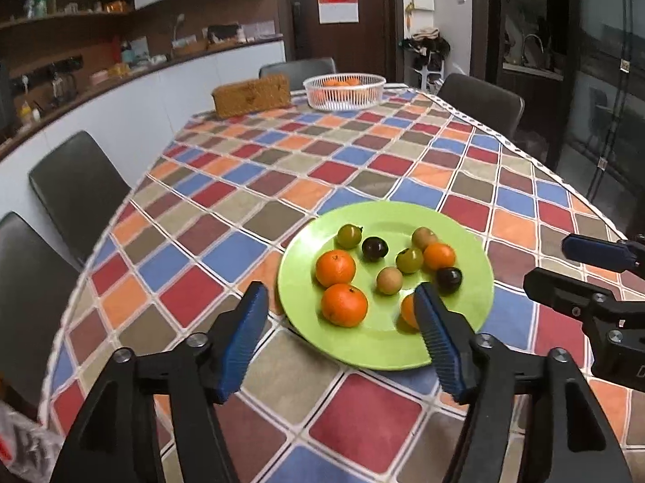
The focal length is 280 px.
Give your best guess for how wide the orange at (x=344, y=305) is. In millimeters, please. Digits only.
40
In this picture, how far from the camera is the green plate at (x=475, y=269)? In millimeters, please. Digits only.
265
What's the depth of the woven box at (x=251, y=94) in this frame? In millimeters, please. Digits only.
798
